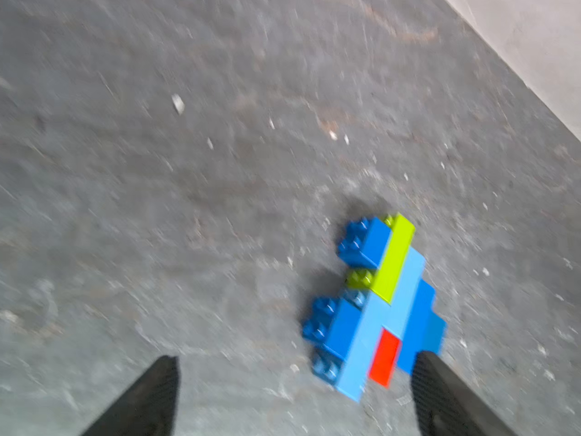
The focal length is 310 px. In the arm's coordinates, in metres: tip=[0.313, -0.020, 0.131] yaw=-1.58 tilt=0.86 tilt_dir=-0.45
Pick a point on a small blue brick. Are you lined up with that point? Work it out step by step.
Small blue brick: at (361, 248)
Where the gripper would land if lowered vertically: (213, 336)
Gap right in the image ≈ 0.095 m
Gap up in the image ≈ 0.055 m
Image right, in the arm's axes = (cos(yaw), sin(yaw)) = (cos(-1.58), sin(-1.58)) = (-0.009, -1.000)
Image up, in the arm's axes = (-sin(yaw), cos(yaw)) = (1.000, -0.009)
Move = gap right · image right + gap up · image up = 0.095 · (-0.009, -1.000) + 0.055 · (1.000, -0.009) = (0.054, -0.095) m
Target = tip + move = (0.313, -0.020) + (0.054, -0.095) = (0.367, -0.115) m
Distance to move = √(0.054² + (-0.095)²) = 0.109 m
Lined up (within 0.02 m)? 0.109 ≥ 0.02, so no
